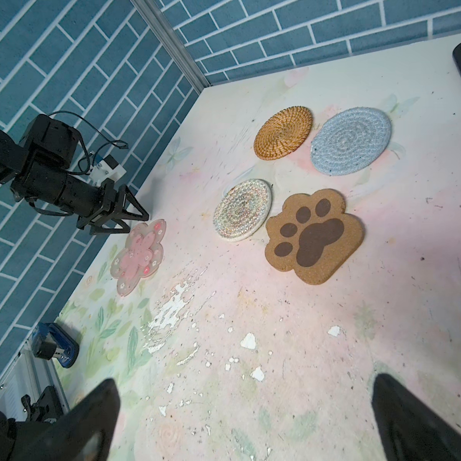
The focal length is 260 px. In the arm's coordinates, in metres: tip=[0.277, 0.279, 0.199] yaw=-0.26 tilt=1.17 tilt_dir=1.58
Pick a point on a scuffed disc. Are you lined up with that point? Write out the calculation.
Scuffed disc: at (242, 210)
Spot straight below the gripper: (356, 417)
Offset right in the image: about -0.104 m
Offset up in the image: about 0.265 m
Image right, in the arm's axes = (cos(yaw), sin(yaw)) = (cos(-0.26), sin(-0.26)) = (0.966, -0.257)
Image up, in the arm's axes = (-sin(yaw), cos(yaw)) = (0.257, 0.966)
Move = offset right * image right + offset up * image up = -0.104 * (0.966, -0.257) + 0.265 * (0.257, 0.966) = (-0.032, 0.283) m
New position = tip + move = (0.277, 0.279) + (-0.032, 0.283) = (0.245, 0.562) m
Distance to move = sqrt((-0.032)^2 + 0.283^2) = 0.285 m
Lined up (within 0.02 m)? 0.285 >= 0.02, so no
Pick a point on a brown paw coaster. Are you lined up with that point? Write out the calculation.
Brown paw coaster: at (317, 236)
Spot straight below the gripper: (356, 417)
Offset right in the image: about 0.002 m
Offset up in the image: about 0.176 m
Image right, in the arm's axes = (cos(yaw), sin(yaw)) = (cos(-0.26), sin(-0.26)) = (0.966, -0.257)
Image up, in the arm's axes = (-sin(yaw), cos(yaw)) = (0.257, 0.966)
Move = offset right * image right + offset up * image up = 0.002 * (0.966, -0.257) + 0.176 * (0.257, 0.966) = (0.047, 0.170) m
New position = tip + move = (0.277, 0.279) + (0.047, 0.170) = (0.324, 0.449) m
Distance to move = sqrt(0.047^2 + 0.170^2) = 0.176 m
Lined up (within 0.02 m)? 0.176 >= 0.02, so no
